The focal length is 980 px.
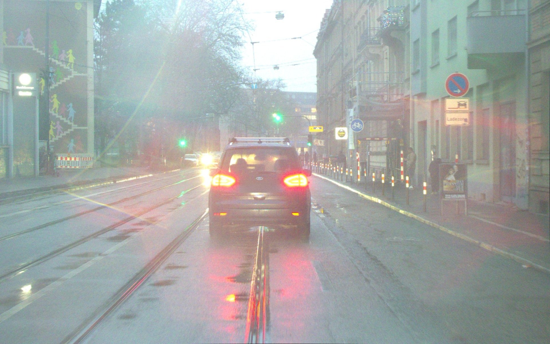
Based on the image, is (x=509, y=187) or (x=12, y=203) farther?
(x=12, y=203)

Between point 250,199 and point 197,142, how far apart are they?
1.31m

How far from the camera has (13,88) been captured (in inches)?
1990

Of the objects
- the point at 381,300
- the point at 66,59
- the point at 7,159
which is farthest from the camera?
the point at 66,59

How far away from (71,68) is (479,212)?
193 feet

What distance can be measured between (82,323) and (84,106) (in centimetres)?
7097

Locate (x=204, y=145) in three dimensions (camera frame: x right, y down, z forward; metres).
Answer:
(-1.16, -0.39, 16.65)

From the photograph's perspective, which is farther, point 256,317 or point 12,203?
point 12,203

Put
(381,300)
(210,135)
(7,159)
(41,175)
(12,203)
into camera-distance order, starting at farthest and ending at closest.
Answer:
(41,175)
(7,159)
(12,203)
(210,135)
(381,300)

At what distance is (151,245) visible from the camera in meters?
16.2

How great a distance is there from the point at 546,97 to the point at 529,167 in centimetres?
238

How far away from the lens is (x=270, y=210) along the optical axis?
54.6 ft

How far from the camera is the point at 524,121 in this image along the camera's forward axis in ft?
84.4

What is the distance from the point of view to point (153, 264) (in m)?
13.7

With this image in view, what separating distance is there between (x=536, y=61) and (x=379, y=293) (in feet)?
49.0

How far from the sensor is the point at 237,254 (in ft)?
54.4

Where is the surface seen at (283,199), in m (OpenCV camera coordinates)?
(0.17, 0.52, 16.68)

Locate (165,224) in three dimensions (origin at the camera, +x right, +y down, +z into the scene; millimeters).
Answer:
(-1826, 947, 16644)

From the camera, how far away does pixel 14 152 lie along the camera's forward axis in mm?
50700

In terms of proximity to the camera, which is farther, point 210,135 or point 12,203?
point 12,203

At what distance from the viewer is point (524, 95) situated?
85.0ft

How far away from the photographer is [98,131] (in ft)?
258

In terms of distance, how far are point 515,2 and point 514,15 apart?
5.71m
